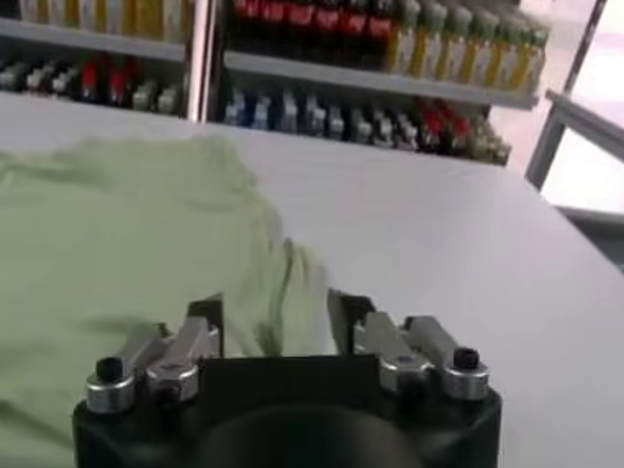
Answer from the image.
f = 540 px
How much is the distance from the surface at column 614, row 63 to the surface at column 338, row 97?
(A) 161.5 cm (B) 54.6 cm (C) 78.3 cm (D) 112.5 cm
D
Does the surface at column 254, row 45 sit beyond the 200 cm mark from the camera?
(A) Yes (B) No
B
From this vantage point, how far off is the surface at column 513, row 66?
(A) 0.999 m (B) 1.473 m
B
